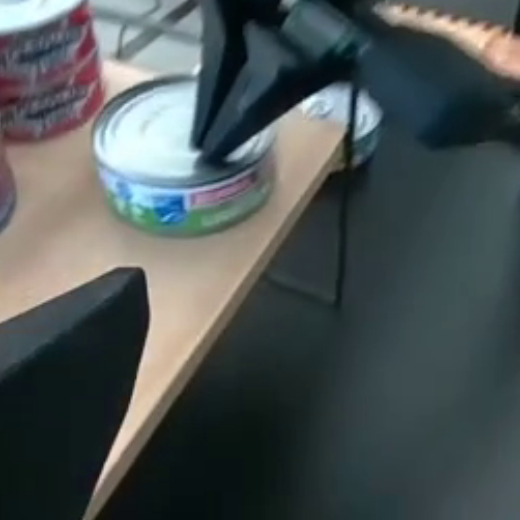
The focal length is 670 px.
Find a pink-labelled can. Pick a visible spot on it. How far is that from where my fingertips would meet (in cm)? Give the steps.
Where the fingertips would meet: at (403, 295), depth ≈ 11.0 cm
Pink-labelled can: at (42, 112), depth ≈ 33.5 cm
Forward = object depth − fingertip depth = 33.5 − 11.0 = 22.5 cm
Right of the fingertips ≈ -16.0 cm
Down from the fingertips ≈ -5.2 cm
Total distance = √(forward² + right² + down²) = √(22.5² + (-16.0)² + (-5.2)²) = 28.1 cm
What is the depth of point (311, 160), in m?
0.344
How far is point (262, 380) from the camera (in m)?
0.413
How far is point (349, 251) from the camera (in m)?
0.495
